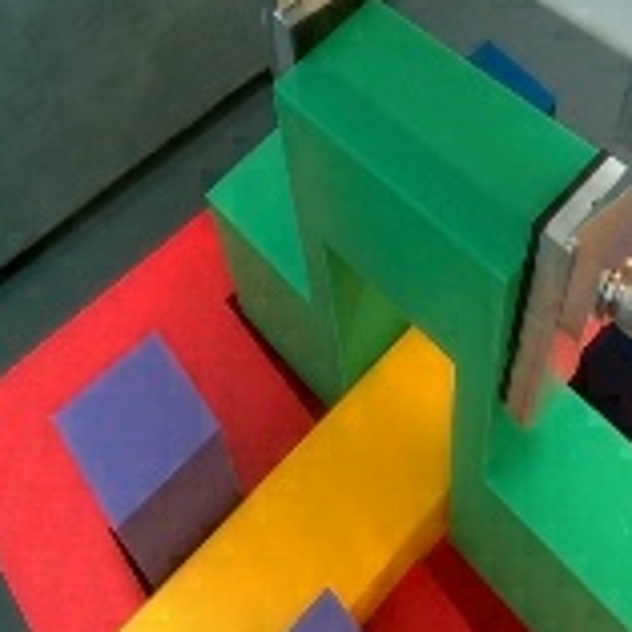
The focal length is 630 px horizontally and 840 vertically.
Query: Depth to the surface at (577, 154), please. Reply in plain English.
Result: Estimated at 11.9 cm.
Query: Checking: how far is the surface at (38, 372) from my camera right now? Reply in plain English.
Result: Depth: 23.5 cm.
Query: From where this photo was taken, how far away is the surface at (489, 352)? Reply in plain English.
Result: It's 12.0 cm away.
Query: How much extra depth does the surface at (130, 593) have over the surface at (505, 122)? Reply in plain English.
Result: by 7.0 cm
